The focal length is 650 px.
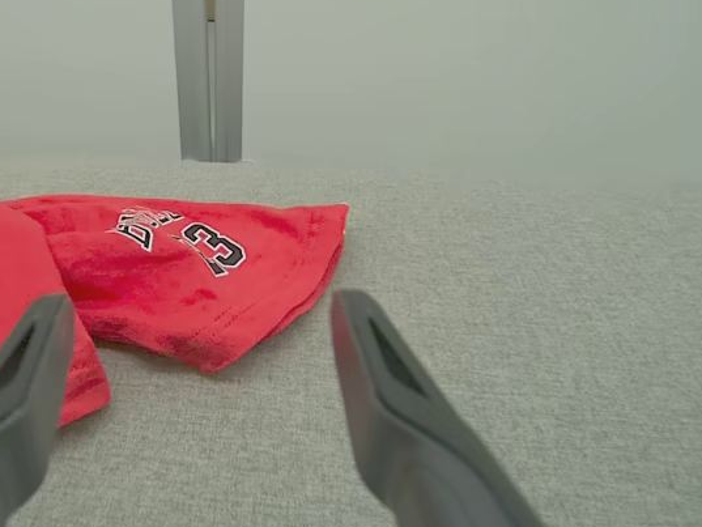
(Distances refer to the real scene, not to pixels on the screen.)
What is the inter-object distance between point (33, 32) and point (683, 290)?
662 mm

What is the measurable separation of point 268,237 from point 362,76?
44.2 centimetres

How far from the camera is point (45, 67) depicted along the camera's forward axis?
69.6cm

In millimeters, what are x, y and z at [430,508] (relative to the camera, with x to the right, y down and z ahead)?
(8, 27, 76)

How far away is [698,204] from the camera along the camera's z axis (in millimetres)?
453

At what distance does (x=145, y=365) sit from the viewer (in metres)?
0.255

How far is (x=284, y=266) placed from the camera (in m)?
0.312

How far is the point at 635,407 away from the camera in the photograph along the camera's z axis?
28.0 centimetres

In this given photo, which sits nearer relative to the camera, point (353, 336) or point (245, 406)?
point (353, 336)

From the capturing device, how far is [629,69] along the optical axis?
2.408 ft

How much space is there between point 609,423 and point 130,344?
7.33 inches

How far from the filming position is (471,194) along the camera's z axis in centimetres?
43.6

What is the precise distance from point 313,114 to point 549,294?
467 mm

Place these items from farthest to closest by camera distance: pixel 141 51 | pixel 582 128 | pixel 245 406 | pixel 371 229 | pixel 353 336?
pixel 582 128 > pixel 141 51 > pixel 371 229 > pixel 245 406 > pixel 353 336

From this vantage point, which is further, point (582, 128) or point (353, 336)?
point (582, 128)

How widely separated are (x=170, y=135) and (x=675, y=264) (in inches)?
21.57

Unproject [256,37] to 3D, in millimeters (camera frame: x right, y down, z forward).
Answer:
(-100, -246, 698)

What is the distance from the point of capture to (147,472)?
0.216m

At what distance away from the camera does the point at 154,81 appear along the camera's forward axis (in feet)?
2.343

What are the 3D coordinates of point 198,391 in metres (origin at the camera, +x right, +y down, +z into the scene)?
(-0.059, 0.051, 0.248)

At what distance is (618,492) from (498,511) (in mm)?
191

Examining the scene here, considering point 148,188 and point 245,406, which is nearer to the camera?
point 245,406

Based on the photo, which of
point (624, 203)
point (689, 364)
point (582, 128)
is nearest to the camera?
point (689, 364)
